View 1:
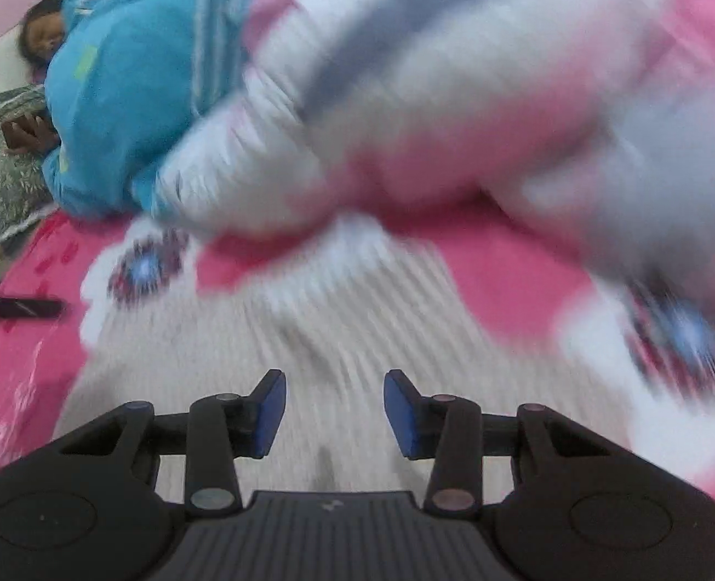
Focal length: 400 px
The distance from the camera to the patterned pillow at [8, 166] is 57.4 centimetres.
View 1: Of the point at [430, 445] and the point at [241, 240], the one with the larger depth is the point at [241, 240].
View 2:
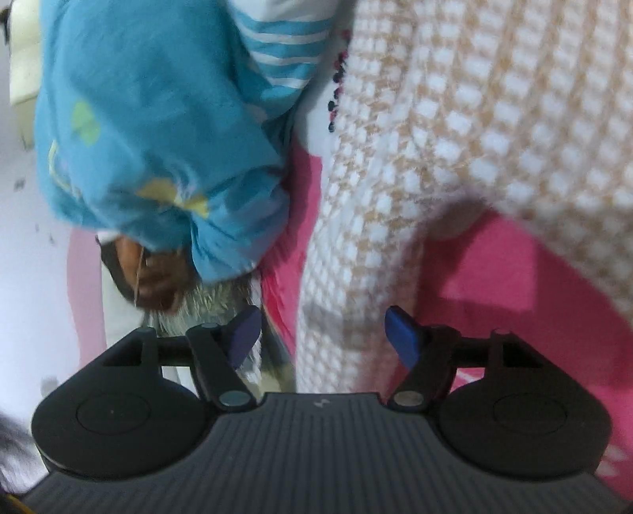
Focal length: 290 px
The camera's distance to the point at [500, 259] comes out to 13.8 centimetres.
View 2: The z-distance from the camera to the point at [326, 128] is 26.1 centimetres.
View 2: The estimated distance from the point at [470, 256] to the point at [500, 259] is 2.1 centimetres.
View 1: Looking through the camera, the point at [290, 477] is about 24.1 centimetres away.
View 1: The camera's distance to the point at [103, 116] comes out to 40.5 centimetres.
